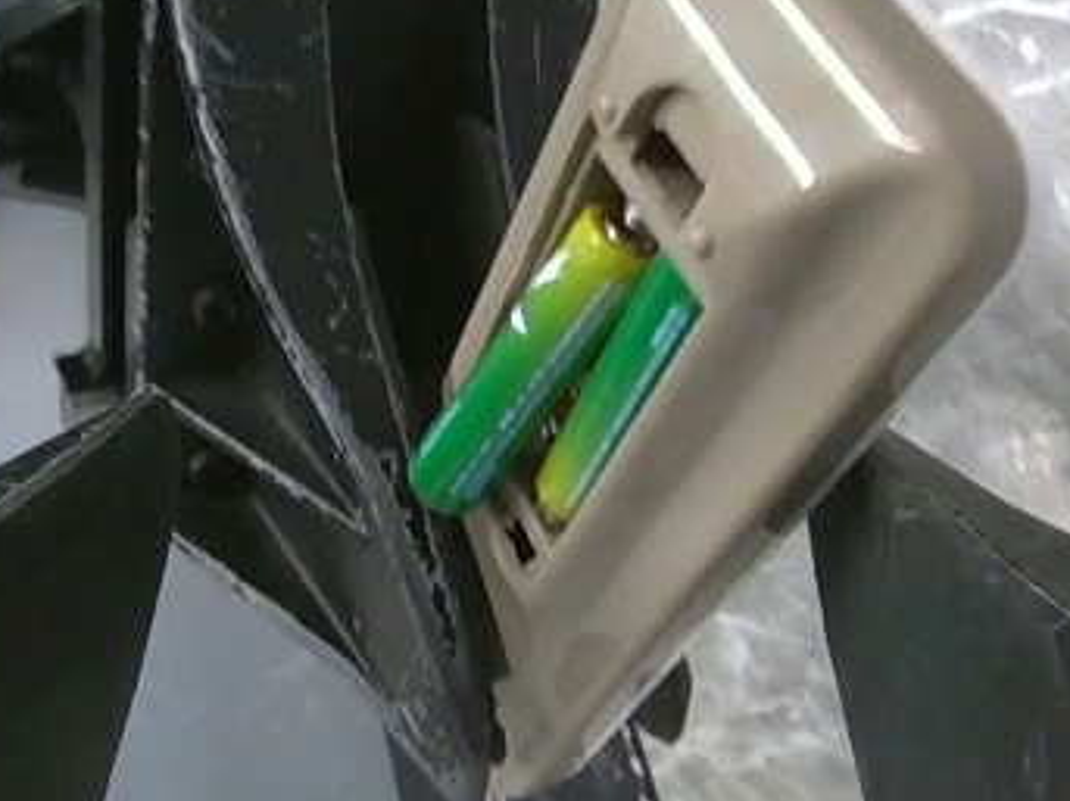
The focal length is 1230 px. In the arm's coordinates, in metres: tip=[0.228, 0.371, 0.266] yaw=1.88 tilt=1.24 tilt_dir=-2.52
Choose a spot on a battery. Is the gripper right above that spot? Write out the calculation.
Battery: at (544, 347)
Where the gripper would land: (484, 428)
Gap right in the image ≈ 0.018 m
Gap up in the image ≈ 0.006 m
Image right, in the arm's axes = (cos(yaw), sin(yaw)) = (cos(1.88), sin(1.88)) = (-0.304, 0.953)
Image up, in the arm's axes = (-sin(yaw), cos(yaw)) = (-0.953, -0.304)
Move = gap right × image right + gap up × image up = 0.018 × (-0.304, 0.953) + 0.006 × (-0.953, -0.304) = (-0.011, 0.015) m
Target = tip + move = (0.228, 0.371) + (-0.011, 0.015) = (0.217, 0.386) m
Length of the move = √((-0.011)² + 0.015²) = 0.019 m
Lined up (within 0.02 m)? 0.019 < 0.02, so yes
